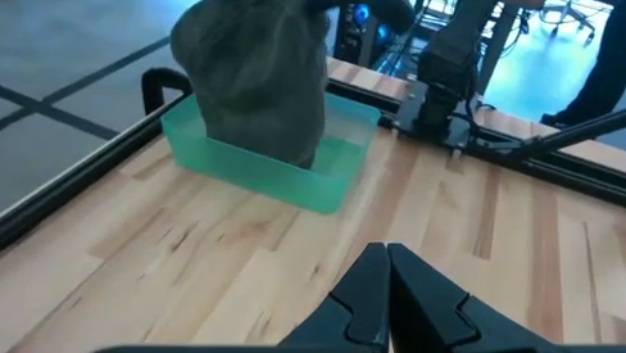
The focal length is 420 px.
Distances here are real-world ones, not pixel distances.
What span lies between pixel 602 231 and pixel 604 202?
7.8 cm

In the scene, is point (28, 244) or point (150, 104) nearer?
point (28, 244)

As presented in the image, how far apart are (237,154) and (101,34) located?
265.2cm

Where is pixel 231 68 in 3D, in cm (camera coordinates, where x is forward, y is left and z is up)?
(52.3, 9.8, 13.1)

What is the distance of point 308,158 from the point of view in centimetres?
57.2

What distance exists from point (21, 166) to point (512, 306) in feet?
6.22

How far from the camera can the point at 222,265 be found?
46.5cm

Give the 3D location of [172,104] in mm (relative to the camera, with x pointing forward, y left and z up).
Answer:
(653, 211, 108)

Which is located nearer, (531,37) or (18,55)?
(18,55)

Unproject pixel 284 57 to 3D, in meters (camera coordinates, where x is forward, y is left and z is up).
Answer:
(0.502, 0.033, 0.141)

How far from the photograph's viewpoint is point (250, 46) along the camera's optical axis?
51.2 centimetres

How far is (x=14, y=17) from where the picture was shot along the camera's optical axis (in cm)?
274.9

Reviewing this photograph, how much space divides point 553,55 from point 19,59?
378.0cm

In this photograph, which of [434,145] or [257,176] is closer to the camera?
[257,176]

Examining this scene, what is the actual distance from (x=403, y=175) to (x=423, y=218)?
89mm

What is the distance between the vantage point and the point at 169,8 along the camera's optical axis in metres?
3.15

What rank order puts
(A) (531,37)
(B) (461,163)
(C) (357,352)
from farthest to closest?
(A) (531,37)
(B) (461,163)
(C) (357,352)

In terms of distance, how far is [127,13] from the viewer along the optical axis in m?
2.99

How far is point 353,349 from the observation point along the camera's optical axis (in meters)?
0.04

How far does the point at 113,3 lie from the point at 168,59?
0.93 m

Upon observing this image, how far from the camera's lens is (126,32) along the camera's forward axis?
2764mm

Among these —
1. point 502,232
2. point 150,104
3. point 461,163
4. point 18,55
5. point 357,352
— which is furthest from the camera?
point 18,55

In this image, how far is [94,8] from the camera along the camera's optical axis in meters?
3.00
